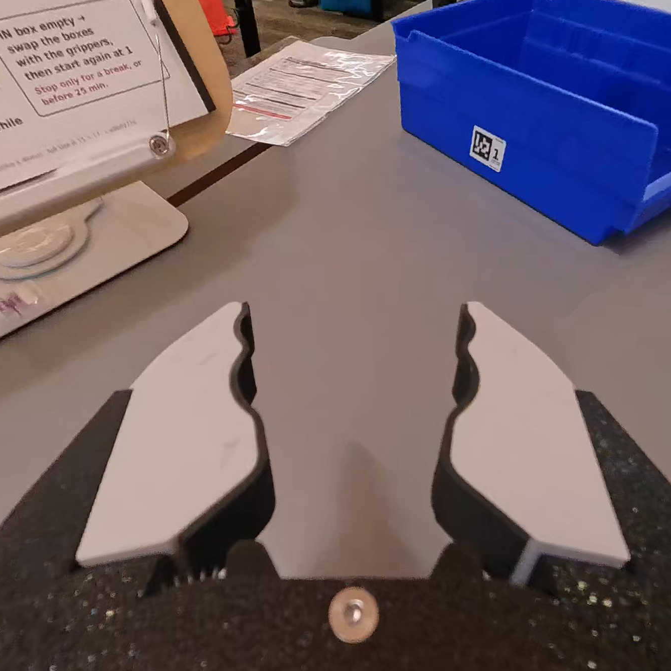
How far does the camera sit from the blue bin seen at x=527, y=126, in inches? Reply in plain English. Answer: Looks like 12.6 inches.
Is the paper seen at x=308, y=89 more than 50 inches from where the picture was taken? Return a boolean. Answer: False
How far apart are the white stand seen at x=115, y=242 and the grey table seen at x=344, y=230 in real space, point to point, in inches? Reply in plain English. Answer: The distance is about 7.9 inches.
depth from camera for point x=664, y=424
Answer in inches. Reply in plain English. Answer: Estimated at 9.1 inches.
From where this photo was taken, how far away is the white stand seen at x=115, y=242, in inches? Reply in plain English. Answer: Maybe 14.5 inches.
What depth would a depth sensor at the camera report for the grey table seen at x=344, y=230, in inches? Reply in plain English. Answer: It's 14.4 inches away.
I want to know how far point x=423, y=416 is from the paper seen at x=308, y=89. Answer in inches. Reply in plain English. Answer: Best guess: 19.5 inches.
